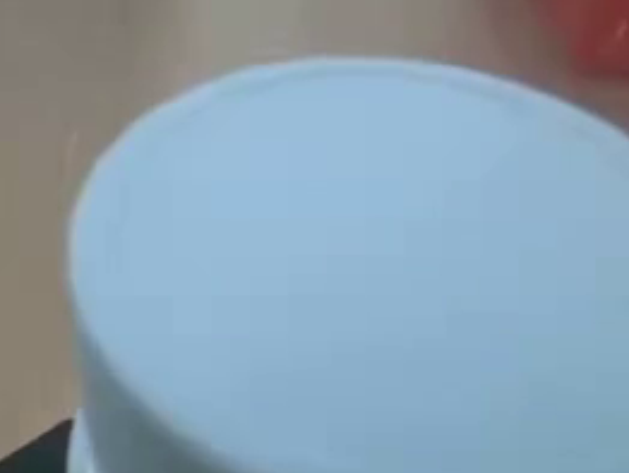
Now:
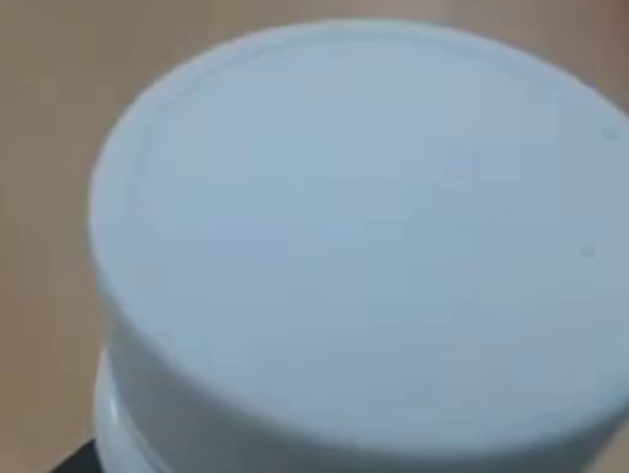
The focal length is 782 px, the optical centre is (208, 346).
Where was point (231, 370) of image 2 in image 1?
moved
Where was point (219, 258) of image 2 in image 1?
moved
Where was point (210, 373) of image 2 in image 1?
moved
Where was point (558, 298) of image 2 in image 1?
moved
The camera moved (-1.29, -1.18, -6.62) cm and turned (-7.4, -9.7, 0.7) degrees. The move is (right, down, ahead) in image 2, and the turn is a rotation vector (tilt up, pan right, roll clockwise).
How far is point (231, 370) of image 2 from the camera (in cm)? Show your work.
Match in image 1: it moved, so can't triangulate
Estimated depth ≈ 4.5 cm
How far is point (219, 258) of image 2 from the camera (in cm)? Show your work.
Match in image 1: it moved, so can't triangulate
Estimated depth ≈ 4.8 cm
